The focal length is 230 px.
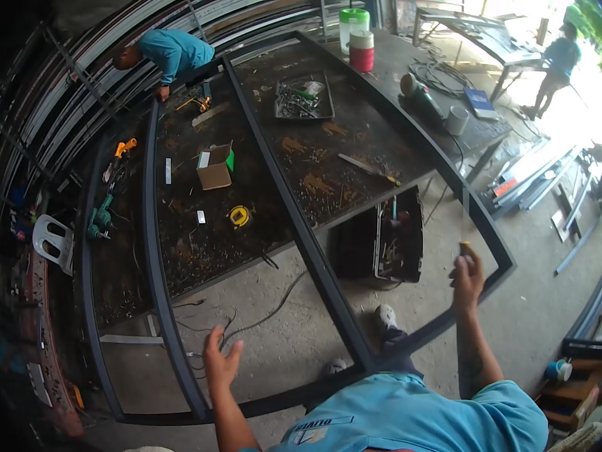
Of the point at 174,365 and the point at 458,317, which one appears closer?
the point at 458,317

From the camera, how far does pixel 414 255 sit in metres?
1.125

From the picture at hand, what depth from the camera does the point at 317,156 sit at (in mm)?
759

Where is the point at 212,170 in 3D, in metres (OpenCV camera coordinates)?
(-0.305, -0.189, 0.738)

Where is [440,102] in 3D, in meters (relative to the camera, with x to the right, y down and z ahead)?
(0.616, -0.555, 0.789)

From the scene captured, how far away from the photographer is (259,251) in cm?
66.1

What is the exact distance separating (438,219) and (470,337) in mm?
1210

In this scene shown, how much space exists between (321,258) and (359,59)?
91.8 cm

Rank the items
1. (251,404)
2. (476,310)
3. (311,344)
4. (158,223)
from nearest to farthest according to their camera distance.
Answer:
(476,310) → (251,404) → (158,223) → (311,344)

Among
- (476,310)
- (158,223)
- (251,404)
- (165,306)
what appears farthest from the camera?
(158,223)

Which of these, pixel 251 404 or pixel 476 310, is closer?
pixel 476 310

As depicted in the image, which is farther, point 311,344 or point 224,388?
point 311,344

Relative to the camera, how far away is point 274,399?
473 mm

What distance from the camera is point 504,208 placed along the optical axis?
1165mm

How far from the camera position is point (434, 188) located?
140.2cm

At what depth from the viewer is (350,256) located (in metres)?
1.288

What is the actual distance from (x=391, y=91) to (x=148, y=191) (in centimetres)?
111.3

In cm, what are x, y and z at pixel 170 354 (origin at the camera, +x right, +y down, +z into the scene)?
(-39.1, 37.6, 52.5)

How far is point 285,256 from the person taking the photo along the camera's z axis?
1392 millimetres

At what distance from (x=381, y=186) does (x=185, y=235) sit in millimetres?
665

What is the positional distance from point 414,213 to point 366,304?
0.591 metres

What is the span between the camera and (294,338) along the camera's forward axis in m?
1.227

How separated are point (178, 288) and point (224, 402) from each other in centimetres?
41.9
